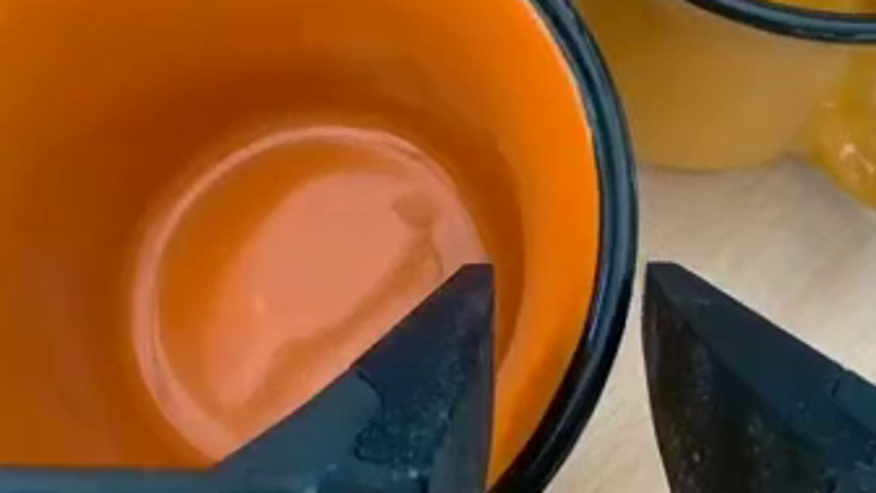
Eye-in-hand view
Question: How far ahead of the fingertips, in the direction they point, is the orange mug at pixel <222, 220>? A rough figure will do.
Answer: 5 centimeters

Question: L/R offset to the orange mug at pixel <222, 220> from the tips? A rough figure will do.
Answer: 6 centimeters left

